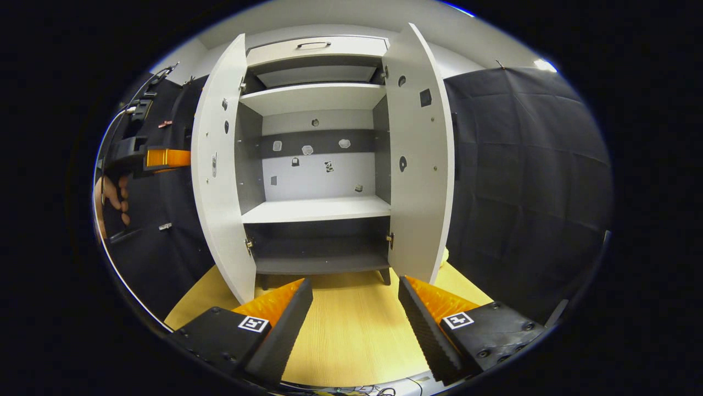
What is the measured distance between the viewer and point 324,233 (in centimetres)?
77.8

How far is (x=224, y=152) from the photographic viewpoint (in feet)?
1.123

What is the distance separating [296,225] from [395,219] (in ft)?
1.509

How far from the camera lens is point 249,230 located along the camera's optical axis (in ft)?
1.692

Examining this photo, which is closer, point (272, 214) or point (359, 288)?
point (272, 214)

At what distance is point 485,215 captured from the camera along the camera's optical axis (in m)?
0.859

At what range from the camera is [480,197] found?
88.4 centimetres

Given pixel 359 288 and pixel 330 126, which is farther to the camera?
pixel 330 126

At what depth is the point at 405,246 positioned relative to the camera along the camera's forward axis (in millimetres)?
422

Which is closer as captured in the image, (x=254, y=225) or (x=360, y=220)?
(x=254, y=225)

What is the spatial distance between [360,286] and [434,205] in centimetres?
48.5

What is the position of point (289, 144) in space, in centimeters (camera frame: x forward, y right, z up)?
(67.2, -26.8, 27.8)

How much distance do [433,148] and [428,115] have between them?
0.073m

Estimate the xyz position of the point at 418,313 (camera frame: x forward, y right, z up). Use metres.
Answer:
(0.087, 0.043, -0.082)

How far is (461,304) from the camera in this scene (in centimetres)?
7.7

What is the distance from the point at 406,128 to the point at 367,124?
392 millimetres

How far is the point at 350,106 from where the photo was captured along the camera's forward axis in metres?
0.627
